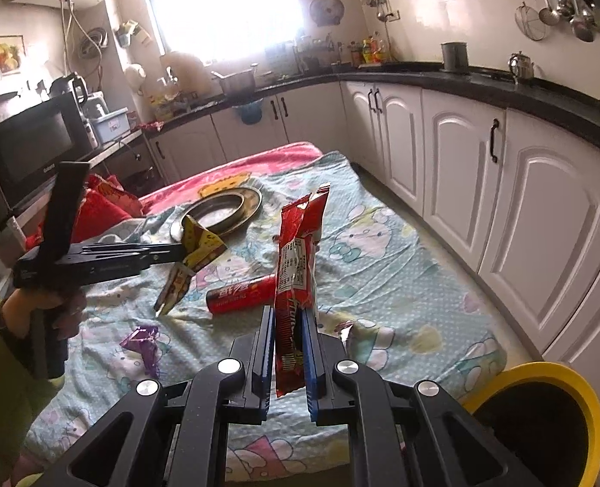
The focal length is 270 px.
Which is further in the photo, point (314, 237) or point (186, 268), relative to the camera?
point (186, 268)

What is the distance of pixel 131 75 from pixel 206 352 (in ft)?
6.645

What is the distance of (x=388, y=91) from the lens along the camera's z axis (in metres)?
1.007

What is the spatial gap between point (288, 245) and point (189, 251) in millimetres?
174

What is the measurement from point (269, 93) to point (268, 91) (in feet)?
0.045

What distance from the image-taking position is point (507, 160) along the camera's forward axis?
529 millimetres

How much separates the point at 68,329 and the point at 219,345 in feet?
0.565

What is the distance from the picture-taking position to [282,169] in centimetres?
66.7

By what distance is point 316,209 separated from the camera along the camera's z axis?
0.150 m

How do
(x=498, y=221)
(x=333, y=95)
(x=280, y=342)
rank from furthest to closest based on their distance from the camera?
(x=333, y=95)
(x=498, y=221)
(x=280, y=342)

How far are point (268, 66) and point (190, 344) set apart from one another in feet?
6.909

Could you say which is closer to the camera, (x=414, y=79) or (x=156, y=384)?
(x=156, y=384)

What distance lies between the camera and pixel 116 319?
1.124ft

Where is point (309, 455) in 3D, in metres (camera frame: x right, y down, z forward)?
(0.011, 0.180, 0.172)

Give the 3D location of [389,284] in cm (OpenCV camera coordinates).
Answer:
(10.8, 4.9, 30.4)

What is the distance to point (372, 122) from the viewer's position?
1297 mm

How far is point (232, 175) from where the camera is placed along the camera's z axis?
2.366ft

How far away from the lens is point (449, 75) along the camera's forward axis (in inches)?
27.30

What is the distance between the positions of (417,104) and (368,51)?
42.86 inches

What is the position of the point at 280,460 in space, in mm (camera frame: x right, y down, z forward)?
(-15, 187, 170)

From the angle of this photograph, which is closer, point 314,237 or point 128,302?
point 314,237

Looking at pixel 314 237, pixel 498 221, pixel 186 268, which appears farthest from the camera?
pixel 498 221

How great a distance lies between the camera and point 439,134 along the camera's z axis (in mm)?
794
